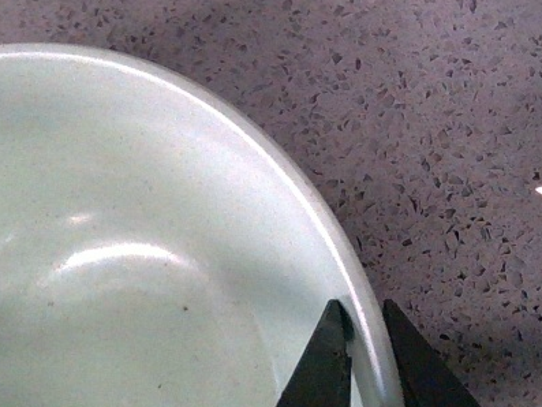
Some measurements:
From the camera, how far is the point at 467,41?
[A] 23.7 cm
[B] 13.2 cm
[B] 13.2 cm
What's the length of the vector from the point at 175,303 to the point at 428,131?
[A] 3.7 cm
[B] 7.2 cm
[B] 7.2 cm
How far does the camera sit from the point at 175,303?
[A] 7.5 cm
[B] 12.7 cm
[B] 12.7 cm
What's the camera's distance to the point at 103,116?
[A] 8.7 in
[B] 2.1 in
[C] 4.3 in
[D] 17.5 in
[C] 4.3 in
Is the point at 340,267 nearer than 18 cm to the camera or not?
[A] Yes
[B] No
[A] Yes
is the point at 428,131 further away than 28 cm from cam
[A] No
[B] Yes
[A] No
